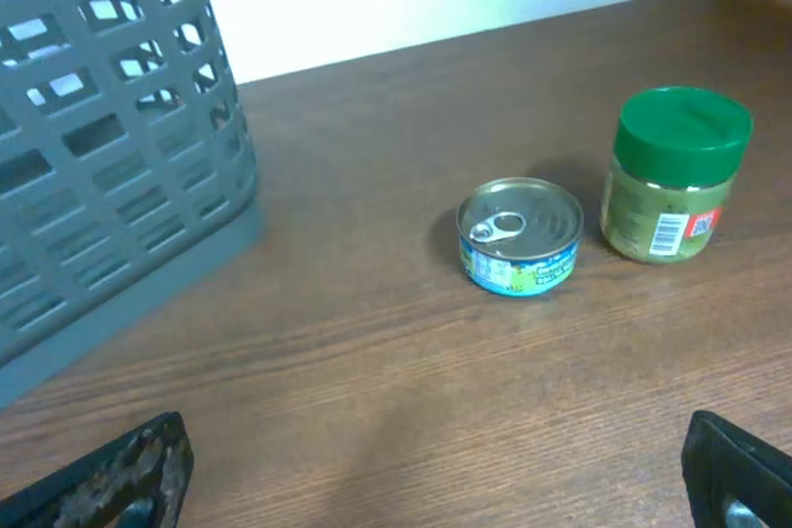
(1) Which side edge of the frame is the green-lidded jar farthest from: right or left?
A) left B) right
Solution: A)
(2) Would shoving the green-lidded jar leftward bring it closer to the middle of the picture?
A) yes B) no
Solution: A)
